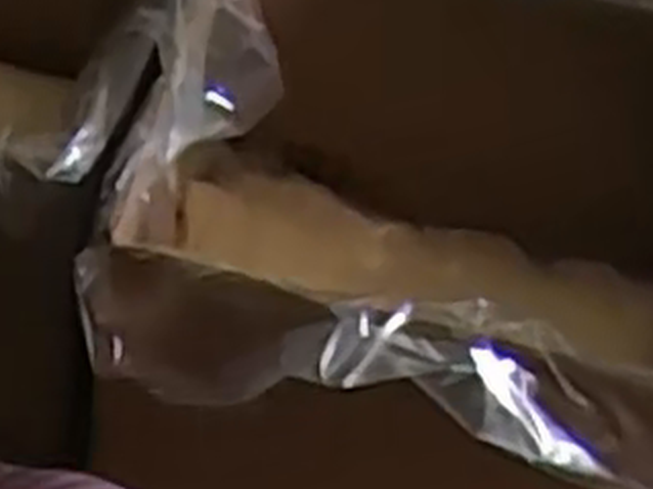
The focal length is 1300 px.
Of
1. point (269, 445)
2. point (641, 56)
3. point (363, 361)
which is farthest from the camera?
point (641, 56)

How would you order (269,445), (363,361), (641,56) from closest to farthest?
(363,361)
(269,445)
(641,56)

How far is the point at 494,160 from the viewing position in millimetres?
1052

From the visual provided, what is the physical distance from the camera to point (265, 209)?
3.128ft

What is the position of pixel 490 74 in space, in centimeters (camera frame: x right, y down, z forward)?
(12.0, -12.8, 100.4)

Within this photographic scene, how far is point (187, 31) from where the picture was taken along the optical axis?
764 millimetres

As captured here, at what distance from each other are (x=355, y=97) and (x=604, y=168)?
0.202 m

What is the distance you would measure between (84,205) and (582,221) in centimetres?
48.6

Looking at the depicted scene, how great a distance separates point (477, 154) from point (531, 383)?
1.280 feet

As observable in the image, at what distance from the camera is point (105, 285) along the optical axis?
69.0 centimetres

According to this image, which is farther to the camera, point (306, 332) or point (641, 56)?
point (641, 56)

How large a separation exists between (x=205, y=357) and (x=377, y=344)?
3.79 inches

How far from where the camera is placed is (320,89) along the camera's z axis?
100.8 centimetres

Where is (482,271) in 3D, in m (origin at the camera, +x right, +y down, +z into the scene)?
(0.105, 0.018, 0.923)

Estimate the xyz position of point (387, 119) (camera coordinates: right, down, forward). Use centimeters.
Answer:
(4.6, -9.8, 103.3)

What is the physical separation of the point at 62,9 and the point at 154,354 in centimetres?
48.1

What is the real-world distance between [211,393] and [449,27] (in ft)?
1.344

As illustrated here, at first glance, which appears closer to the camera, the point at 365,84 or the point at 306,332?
the point at 306,332

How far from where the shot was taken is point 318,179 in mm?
1056

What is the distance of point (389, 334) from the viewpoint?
66.8 centimetres

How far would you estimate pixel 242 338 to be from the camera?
0.684 m

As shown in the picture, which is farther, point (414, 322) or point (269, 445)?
point (269, 445)

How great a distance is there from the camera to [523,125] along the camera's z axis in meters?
1.033
